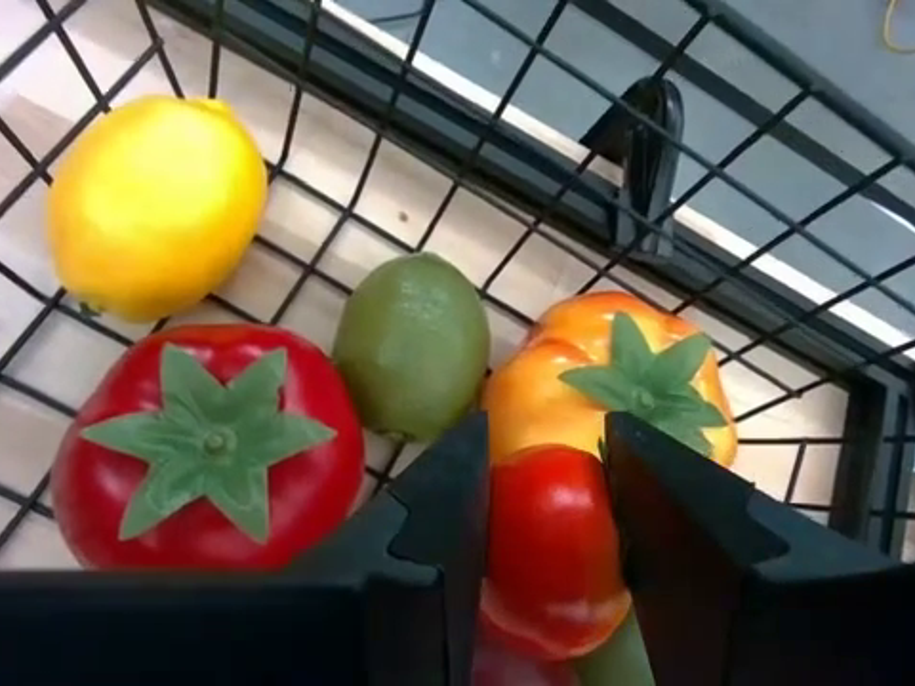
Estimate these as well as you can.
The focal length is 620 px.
Query: Placing a thin print of this photo face down on a lightbox and looking down through the paper, which side would the yellow toy lemon appear on: right or left?
Result: right
Query: Suppose the image is cut in two down the middle and only the right piece is saved. Is the yellow toy lemon in the saved piece?
Result: no
Query: Suppose the wrist-camera picture is spun 180 degrees. Of the red tomato at <214, 484> or the yellow toy lemon, which ends up closer to the image's bottom?
Result: the yellow toy lemon
